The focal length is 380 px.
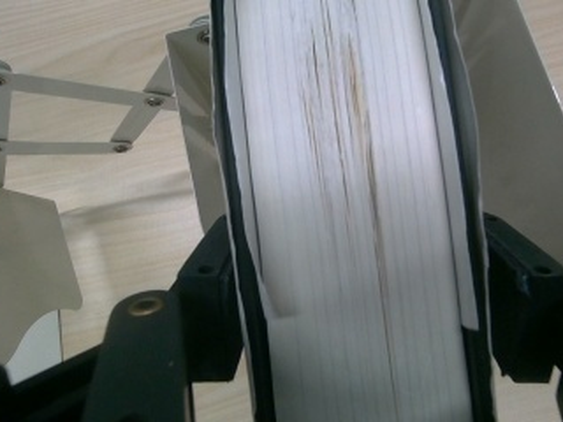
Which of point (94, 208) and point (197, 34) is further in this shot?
point (94, 208)

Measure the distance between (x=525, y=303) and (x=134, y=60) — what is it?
1.037 ft

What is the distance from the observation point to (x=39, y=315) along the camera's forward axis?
231mm

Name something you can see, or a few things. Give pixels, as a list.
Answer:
- expanding book rack (553, 166)

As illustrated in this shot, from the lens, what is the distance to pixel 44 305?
0.777ft

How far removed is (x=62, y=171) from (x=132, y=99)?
15.6cm

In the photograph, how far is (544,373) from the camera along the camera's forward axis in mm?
71

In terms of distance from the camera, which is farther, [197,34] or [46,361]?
[46,361]

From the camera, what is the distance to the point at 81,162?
0.299 meters

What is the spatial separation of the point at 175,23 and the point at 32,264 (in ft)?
0.659

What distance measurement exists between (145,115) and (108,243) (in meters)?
0.130

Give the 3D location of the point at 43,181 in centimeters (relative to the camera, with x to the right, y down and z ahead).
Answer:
(-17.5, -2.2, 30.0)

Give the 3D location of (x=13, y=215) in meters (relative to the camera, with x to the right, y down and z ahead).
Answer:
(-0.155, 0.003, 0.237)

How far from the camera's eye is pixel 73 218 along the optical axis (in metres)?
0.295

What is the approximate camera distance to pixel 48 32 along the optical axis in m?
0.316

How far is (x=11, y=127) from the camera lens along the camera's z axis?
0.307 m

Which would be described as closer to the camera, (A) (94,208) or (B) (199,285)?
(B) (199,285)

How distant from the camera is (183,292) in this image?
0.246ft
